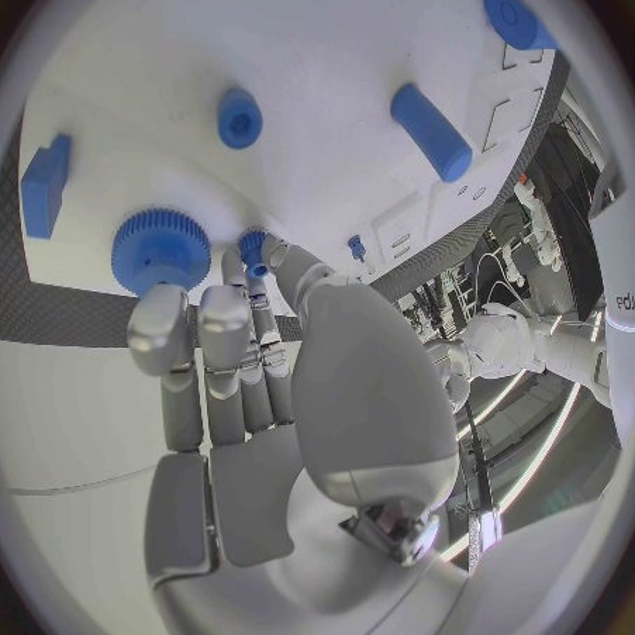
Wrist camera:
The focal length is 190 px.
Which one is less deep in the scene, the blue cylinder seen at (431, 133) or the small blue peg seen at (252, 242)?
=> The closer one is the blue cylinder.
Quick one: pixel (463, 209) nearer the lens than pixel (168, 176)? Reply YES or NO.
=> NO
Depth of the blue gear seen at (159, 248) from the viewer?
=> It's roughly 0.074 m from the lens.
